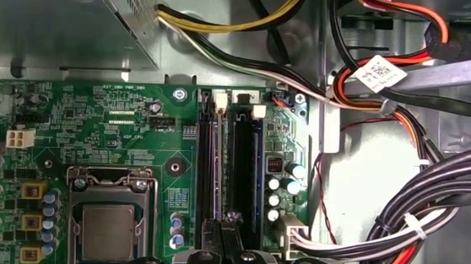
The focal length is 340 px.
The vertical direction in the picture that takes the square metal processor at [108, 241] to the green motherboard at [64, 181] is up.
The direction the green motherboard at [64, 181] must move sideways to be horizontally centred in the image is right.
